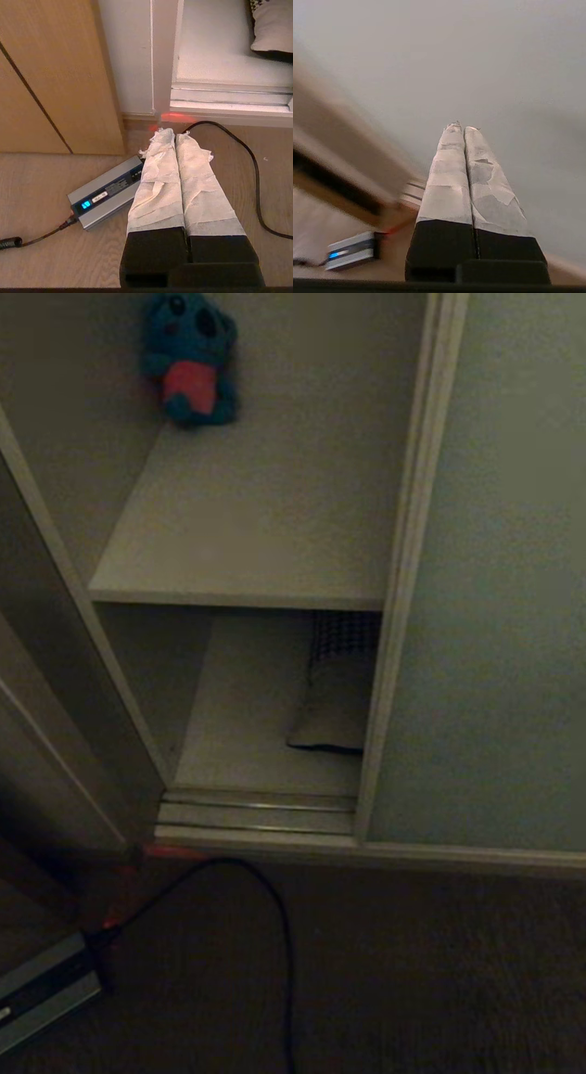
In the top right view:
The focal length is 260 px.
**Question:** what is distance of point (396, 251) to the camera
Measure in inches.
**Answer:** Around 38.2 in

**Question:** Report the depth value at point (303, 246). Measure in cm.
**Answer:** Around 119.5 cm

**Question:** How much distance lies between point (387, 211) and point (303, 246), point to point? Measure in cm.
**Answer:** Around 47.1 cm

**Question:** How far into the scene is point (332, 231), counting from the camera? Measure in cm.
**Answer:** Around 116.2 cm

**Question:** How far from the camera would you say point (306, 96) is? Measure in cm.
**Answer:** Around 68.3 cm

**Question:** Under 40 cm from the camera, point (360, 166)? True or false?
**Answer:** False

